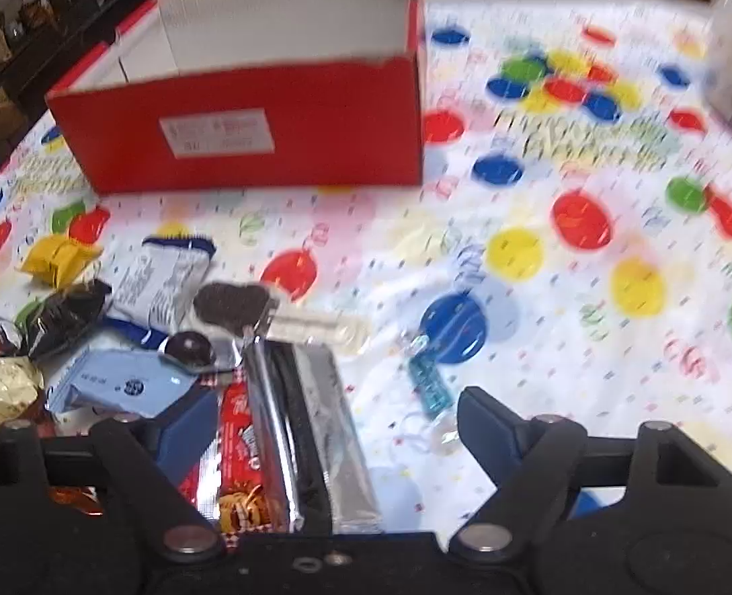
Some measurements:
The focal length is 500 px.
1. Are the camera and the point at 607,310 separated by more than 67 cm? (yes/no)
No.
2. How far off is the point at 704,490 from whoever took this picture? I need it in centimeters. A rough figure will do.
6 cm.
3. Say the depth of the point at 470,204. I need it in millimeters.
331 mm.
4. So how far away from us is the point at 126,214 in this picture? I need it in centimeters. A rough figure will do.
37 cm.
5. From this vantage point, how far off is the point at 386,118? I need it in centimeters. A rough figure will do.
30 cm.
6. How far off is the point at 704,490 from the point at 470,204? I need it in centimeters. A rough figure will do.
29 cm.
